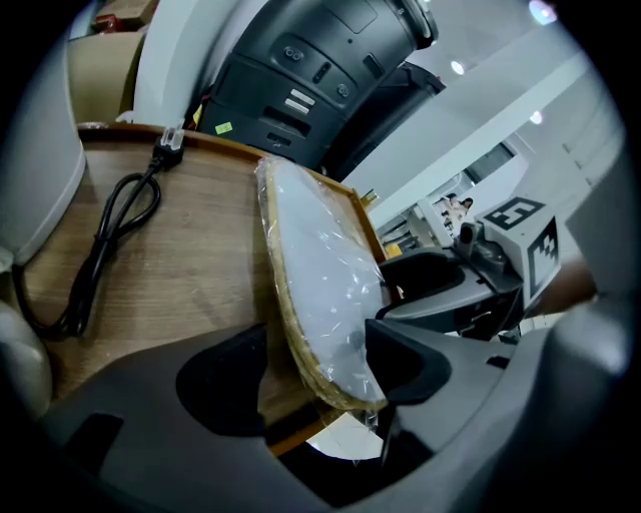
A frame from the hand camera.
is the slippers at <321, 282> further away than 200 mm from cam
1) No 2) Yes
1
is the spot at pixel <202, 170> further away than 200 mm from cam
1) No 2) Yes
1
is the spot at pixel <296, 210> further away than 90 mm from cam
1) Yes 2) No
1
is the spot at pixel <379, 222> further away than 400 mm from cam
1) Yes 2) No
1
